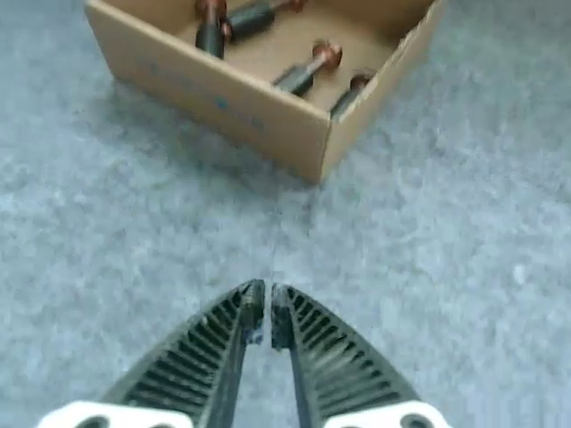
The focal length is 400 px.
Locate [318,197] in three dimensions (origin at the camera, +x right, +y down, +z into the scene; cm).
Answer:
(1.2, -0.9, 21.2)

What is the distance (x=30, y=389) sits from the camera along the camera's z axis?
157 millimetres

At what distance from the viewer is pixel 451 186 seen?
0.720 ft

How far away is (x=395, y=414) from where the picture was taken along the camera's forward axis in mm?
73

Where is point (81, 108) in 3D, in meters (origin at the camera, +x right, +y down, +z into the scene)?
(-0.127, -0.063, 0.239)

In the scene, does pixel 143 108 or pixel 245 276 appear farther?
pixel 143 108

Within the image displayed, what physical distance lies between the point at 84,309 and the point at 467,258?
0.178 meters

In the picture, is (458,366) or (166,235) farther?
(166,235)

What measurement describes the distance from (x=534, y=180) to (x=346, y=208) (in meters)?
0.108

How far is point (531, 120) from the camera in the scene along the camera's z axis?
249mm

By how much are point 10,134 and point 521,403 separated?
0.286 metres

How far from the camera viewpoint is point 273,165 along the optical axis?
0.731 feet

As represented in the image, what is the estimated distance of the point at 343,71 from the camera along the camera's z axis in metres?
0.266

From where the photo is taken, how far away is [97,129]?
23.0cm

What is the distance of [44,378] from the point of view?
0.524 ft

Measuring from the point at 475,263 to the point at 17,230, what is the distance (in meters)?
0.221

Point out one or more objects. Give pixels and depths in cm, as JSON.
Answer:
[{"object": "cardboard box", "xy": [224, 106], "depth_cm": 20.8}]

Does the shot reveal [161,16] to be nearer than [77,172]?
No
